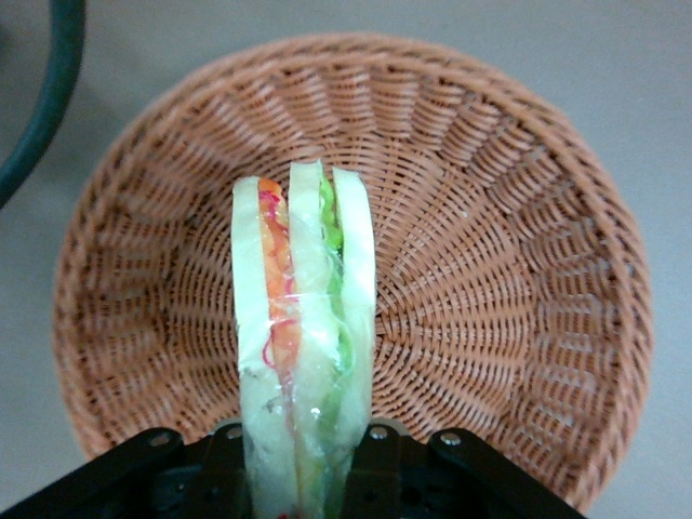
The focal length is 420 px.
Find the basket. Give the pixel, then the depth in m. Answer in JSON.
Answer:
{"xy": [508, 239], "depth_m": 0.235}

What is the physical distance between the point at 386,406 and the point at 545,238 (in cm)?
13.1

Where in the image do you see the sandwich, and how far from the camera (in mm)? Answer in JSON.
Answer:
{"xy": [305, 336], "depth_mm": 119}

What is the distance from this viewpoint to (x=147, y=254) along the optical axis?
23.1 centimetres

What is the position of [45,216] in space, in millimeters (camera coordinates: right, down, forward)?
(-187, -30, 257)

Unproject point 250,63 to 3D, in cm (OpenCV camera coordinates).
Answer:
(-4.5, -9.2, 19.0)

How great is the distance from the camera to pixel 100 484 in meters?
0.096

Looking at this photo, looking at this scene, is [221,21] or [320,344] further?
[221,21]

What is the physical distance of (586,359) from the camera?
0.701 feet

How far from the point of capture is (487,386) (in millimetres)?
244

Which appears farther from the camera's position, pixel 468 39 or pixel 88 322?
pixel 468 39

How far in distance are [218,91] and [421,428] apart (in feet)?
0.700

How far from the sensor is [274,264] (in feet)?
0.429

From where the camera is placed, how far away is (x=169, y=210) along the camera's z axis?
227mm

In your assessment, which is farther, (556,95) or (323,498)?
(556,95)

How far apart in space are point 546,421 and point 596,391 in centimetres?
3.3

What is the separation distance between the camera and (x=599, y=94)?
0.783 ft

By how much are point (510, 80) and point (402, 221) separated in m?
0.086

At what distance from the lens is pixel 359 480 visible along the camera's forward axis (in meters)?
0.091
